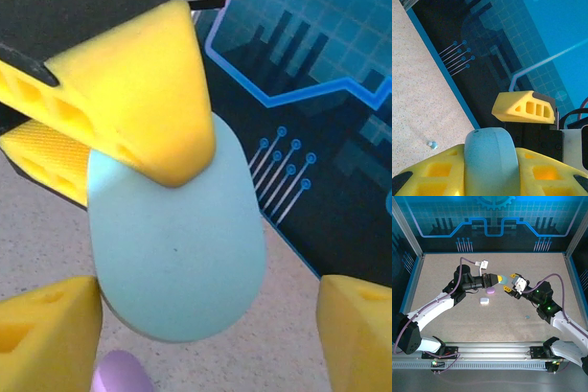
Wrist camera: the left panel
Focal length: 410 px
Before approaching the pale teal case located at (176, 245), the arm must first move 0.7 cm to the left and 1.4 cm up.
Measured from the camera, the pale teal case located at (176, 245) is 8.8 cm away.
